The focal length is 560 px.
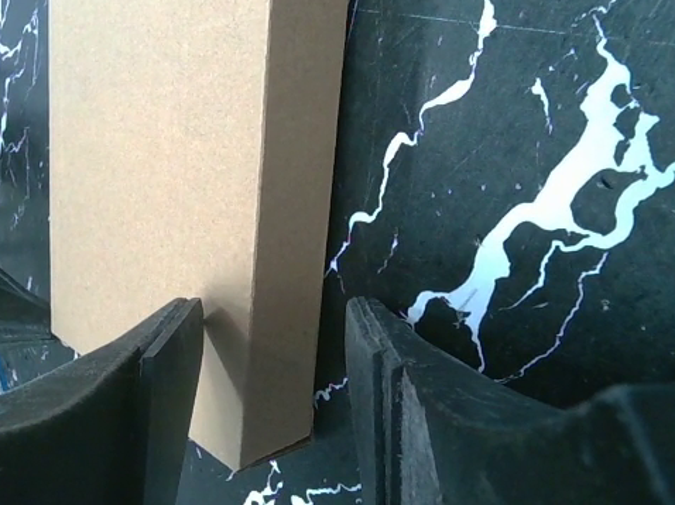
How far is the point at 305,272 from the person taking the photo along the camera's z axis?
15.3 cm

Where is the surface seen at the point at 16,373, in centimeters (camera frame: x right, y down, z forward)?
(-22.9, 8.6, 38.0)

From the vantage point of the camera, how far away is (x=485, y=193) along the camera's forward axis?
0.421ft

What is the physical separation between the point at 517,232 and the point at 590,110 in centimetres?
2.9

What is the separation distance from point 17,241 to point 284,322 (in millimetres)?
278

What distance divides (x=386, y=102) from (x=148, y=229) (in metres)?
0.082

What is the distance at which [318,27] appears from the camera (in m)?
0.140

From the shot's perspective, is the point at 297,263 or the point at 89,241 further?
the point at 89,241

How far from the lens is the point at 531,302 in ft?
0.405

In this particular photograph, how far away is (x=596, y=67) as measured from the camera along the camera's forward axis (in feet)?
0.363

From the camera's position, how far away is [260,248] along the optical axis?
13.9 cm

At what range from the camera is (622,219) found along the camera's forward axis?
110mm

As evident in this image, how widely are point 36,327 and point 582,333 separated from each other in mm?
222

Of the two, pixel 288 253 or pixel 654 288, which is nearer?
pixel 654 288

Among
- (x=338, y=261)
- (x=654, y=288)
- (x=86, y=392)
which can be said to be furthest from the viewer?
(x=338, y=261)

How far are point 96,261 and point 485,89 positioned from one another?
5.69 inches

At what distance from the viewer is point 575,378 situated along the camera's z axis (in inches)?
4.68

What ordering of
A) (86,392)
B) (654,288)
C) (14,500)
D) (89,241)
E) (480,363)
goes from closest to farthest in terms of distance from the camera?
(14,500)
(86,392)
(654,288)
(480,363)
(89,241)

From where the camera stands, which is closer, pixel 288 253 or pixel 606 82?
pixel 606 82

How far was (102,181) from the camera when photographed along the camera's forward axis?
18.8 cm

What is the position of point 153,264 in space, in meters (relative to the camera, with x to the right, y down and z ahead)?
(-0.057, 0.004, 0.169)

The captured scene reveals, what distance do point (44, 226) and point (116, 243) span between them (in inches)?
6.35

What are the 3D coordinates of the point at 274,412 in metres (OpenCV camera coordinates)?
(-0.018, 0.045, 0.157)
